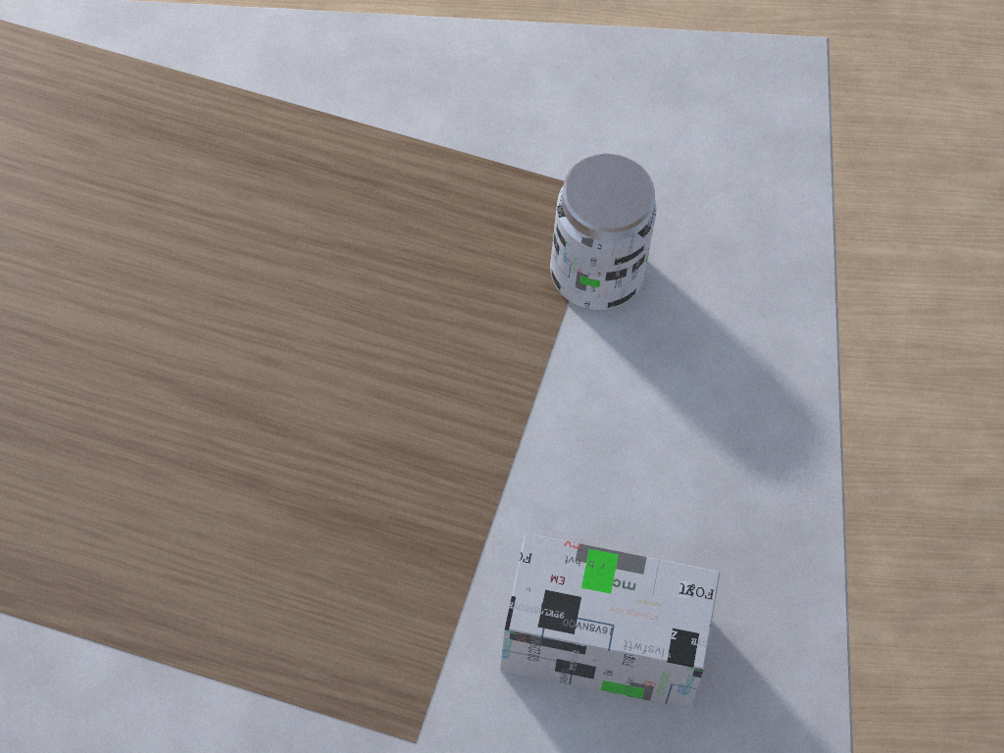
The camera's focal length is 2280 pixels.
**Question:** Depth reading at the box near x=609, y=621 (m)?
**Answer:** 1.38 m.

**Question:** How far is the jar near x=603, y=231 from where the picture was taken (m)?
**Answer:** 1.47 m.

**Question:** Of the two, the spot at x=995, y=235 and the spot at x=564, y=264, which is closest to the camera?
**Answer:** The spot at x=564, y=264.

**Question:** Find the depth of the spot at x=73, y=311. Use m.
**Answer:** 1.55 m.

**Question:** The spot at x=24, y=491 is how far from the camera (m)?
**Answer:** 1.49 m.

